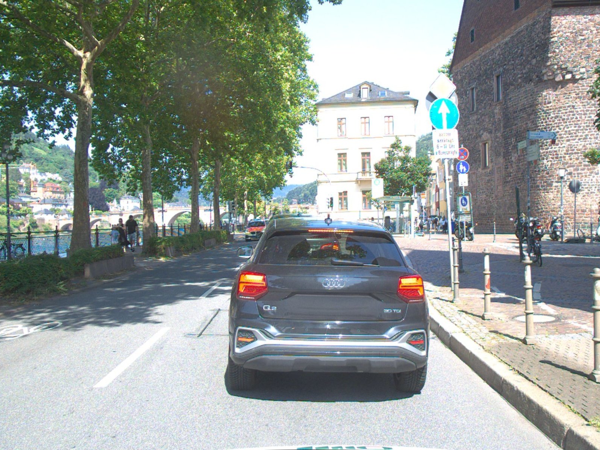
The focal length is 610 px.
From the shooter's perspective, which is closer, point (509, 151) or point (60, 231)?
point (60, 231)

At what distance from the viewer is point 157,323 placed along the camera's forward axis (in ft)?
29.7

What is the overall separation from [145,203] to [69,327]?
18.7m

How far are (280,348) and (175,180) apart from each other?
150 feet

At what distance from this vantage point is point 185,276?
16823 mm

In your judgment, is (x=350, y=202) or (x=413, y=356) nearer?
(x=413, y=356)

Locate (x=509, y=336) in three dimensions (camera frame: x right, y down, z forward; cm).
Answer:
(238, 120, 684)

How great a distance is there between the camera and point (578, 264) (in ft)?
52.6

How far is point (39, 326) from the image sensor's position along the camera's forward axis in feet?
30.9

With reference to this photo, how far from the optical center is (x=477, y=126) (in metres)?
49.9

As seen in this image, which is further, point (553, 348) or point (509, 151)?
point (509, 151)

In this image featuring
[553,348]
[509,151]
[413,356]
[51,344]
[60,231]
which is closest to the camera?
[413,356]

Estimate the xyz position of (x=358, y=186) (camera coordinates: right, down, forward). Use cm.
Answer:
(662, -414, 6870)

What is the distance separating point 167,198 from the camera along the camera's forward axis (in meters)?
52.3

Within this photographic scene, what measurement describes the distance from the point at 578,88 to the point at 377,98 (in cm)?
3194

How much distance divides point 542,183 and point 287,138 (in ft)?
57.7

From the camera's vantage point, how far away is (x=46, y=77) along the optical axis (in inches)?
876

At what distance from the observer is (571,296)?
965cm

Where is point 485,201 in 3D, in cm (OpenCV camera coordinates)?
(1500, -181, 4856)

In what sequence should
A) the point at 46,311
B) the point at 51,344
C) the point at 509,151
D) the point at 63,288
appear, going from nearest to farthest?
1. the point at 51,344
2. the point at 46,311
3. the point at 63,288
4. the point at 509,151

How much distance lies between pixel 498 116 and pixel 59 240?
33789 millimetres

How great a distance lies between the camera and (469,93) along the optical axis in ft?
169

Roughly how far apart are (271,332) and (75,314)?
270 inches
